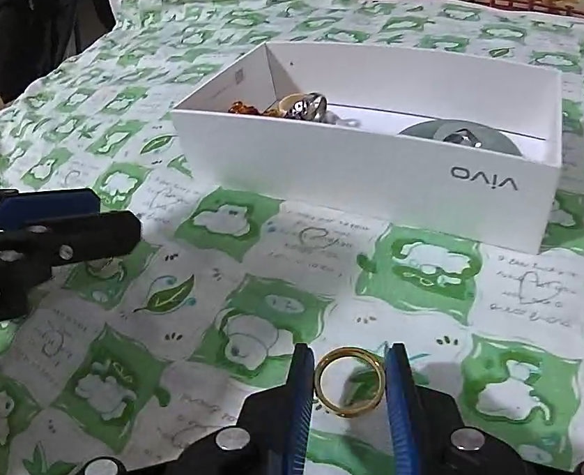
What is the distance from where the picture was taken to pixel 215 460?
0.070 m

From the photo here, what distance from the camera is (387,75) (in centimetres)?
23.3

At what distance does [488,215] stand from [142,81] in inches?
13.22

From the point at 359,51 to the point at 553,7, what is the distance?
322mm

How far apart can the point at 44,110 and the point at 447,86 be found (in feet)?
1.297

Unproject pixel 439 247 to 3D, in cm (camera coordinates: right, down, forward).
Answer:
(6.0, 0.4, 16.8)

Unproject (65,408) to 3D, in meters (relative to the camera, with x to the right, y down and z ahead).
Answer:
(-0.093, 0.066, 0.144)

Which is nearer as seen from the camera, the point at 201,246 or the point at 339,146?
the point at 339,146

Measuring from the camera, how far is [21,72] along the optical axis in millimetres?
912

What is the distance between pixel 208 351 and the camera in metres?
0.154

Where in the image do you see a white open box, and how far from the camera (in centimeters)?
(371, 173), 17.1 centimeters

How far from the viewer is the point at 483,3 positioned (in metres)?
0.412

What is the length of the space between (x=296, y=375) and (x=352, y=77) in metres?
0.198

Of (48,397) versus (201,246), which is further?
(201,246)

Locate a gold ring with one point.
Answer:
(348, 381)

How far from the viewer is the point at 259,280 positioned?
174 millimetres

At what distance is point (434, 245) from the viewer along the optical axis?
169 millimetres

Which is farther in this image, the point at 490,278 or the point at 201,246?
the point at 201,246

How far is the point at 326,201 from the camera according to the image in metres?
0.195
